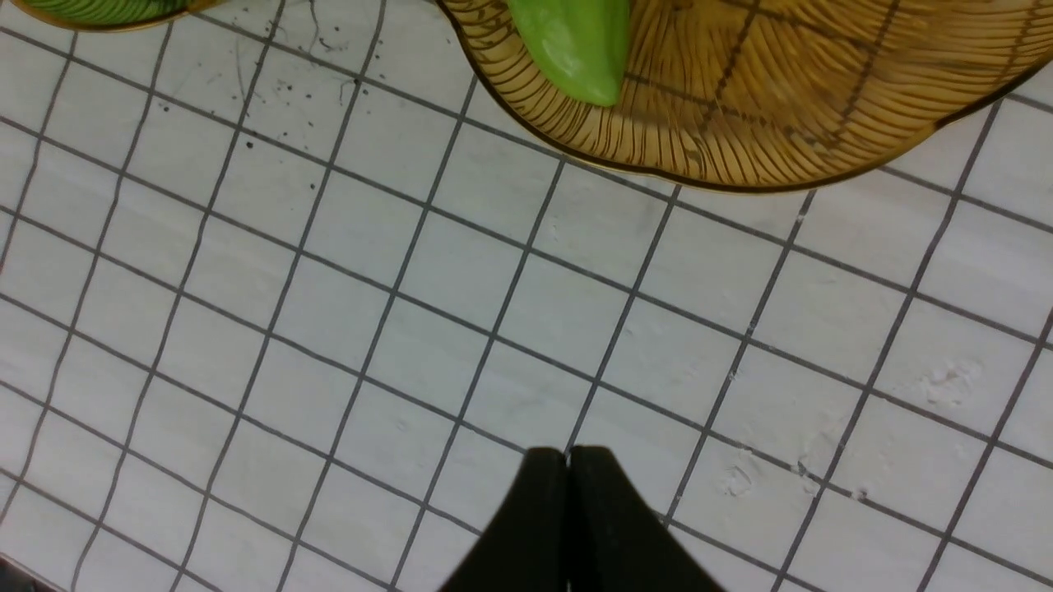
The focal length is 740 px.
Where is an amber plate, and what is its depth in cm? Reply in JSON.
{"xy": [781, 108], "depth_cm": 28.9}
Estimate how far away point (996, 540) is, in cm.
28.0
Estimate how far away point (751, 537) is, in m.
0.297
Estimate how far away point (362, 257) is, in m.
0.326
